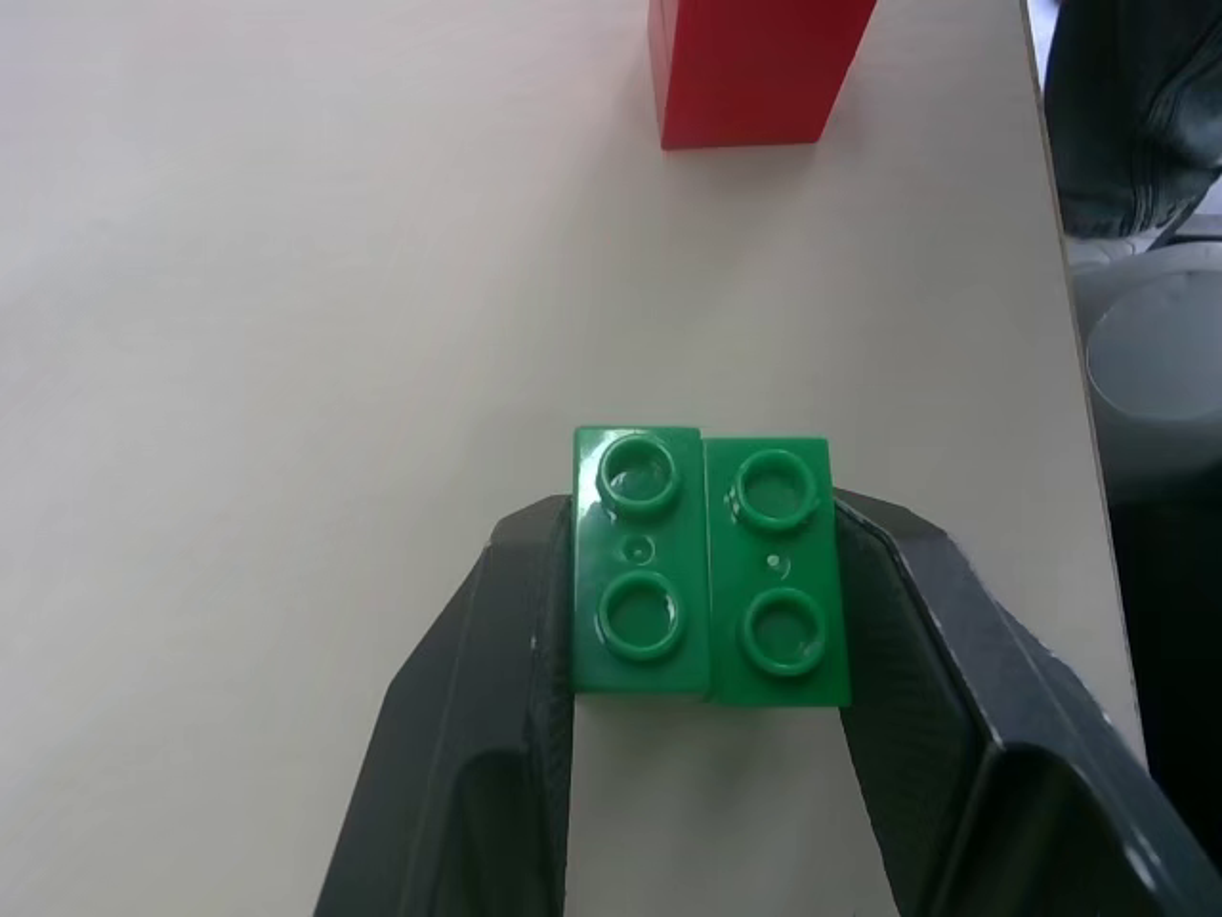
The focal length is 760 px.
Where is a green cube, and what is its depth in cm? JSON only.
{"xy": [638, 476], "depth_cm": 9.3}
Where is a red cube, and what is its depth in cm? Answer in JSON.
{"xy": [749, 71], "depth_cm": 12.2}
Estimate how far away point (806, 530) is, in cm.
8.7
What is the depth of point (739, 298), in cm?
13.0
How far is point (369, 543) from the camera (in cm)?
11.5
